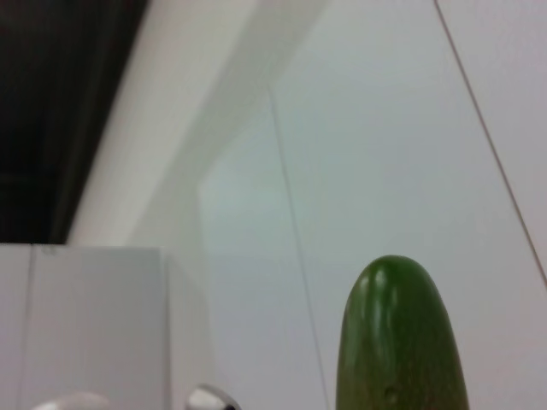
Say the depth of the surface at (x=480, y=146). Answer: approximately 51.8 cm
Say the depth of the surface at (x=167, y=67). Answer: approximately 149.9 cm
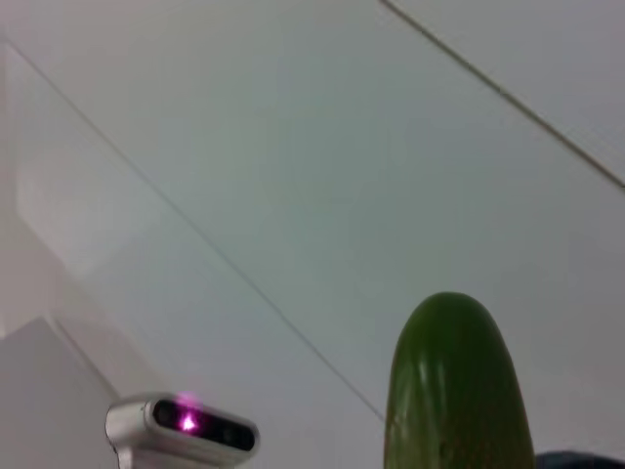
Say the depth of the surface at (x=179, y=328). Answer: approximately 84.5 cm
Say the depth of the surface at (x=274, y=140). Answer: approximately 51.9 cm
